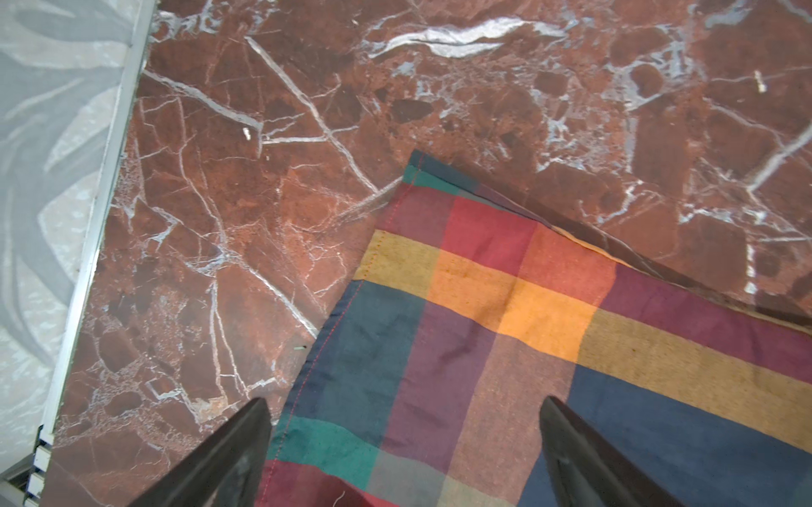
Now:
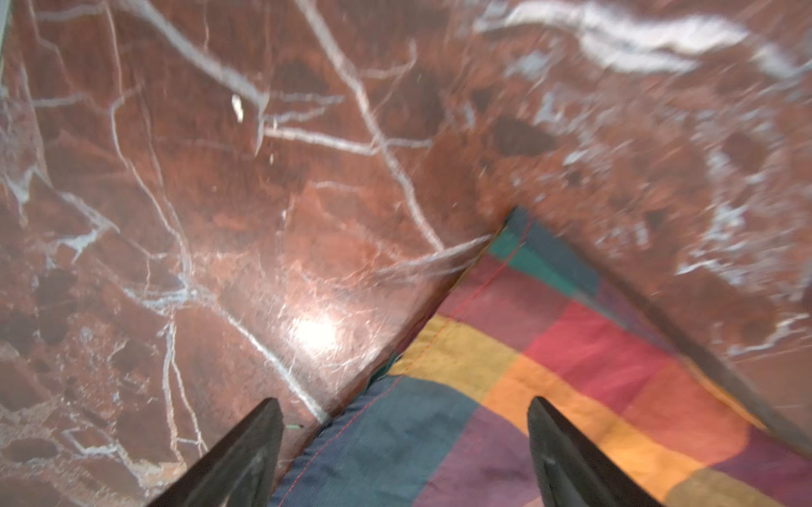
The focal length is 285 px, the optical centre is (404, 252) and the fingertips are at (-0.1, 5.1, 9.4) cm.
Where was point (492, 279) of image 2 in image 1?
[405, 196]
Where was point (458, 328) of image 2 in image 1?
[394, 238]
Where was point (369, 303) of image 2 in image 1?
[338, 239]
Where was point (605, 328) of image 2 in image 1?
[483, 210]
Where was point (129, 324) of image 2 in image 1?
[189, 287]
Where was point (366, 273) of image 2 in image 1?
[332, 218]
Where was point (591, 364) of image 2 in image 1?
[485, 242]
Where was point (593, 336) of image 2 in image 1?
[477, 217]
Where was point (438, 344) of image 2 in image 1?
[383, 252]
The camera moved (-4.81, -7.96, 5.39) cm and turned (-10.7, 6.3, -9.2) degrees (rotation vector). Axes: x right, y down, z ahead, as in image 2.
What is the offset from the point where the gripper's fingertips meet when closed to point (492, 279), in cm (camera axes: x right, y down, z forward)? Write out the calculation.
Same point in image 1: (405, 196)
Lens distortion: small
Without the rotation = (405, 196) rotated by (10.7, -6.3, 9.2) degrees = (387, 136)
Disparity in y = 136 - 279 = -143 px
Pixels from centre = 136 - 252 = -116 px
Depth = (focal length * move down - pixels from centre * move ahead) / disparity = (285 * (-7.96) - (-116) * 5.39) / (-143) = (-2268.6 - (-625.24)) / (-143) = -1643.36 / (-143) = 11.5 cm
Right of the camera = (x - centre x) * depth / focal length = (492 - 404) * 11.5 / 285 = 3.6 cm
Down from the camera = (y - centre y) * depth / focal length = (279 - 252) * 11.5 / 285 = 1.1 cm
Offset = (right, down, depth) - fingertips = (3.6, 1.1, 11.5) - (-0.1, 5.1, 9.4) = (3.7, -4.0, 2.1) cm
If I closed now, would that point be between the fingertips? no
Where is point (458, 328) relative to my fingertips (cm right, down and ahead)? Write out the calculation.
Same point in image 1: (394, 238)
Lens distortion: small
Without the rotation = (394, 238) rotated by (10.7, -6.3, 9.2) degrees = (369, 179)
Disparity in y = 179 - 328 = -149 px
Pixels from centre = 179 - 252 = -73 px
Depth = (focal length * move down - pixels from centre * move ahead) / disparity = (285 * (-7.96) - (-73) * 5.39) / (-149) = (-2268.6 - (-393.47)) / (-149) = -1875.13 / (-149) = 12.6 cm
Right of the camera: about 2.4 cm
Down from the camera: about 3.2 cm
Offset = (right, down, depth) - fingertips = (2.4, 3.2, 12.6) - (-0.1, 5.1, 9.4) = (2.5, -1.9, 3.2) cm
If I closed now, would that point be between the fingertips? no
